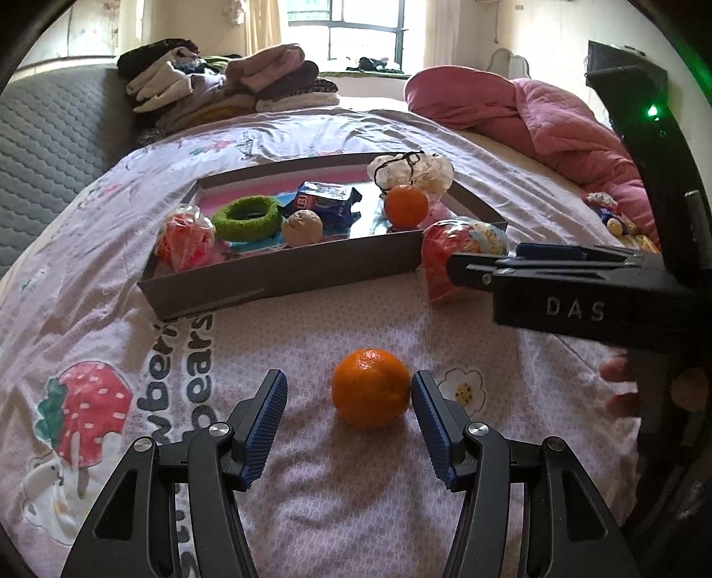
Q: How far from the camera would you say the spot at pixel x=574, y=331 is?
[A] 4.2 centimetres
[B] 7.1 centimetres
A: B
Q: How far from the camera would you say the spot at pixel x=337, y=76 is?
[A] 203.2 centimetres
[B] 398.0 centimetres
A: A
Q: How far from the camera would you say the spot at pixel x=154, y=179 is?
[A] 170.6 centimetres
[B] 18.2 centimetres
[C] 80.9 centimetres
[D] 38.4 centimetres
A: D
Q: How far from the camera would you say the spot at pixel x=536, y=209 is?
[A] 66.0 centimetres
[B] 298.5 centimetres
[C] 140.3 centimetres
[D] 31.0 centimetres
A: D
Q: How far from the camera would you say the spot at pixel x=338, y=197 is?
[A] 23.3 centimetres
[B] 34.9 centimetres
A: A
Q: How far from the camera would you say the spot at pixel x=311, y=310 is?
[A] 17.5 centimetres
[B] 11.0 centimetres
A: A
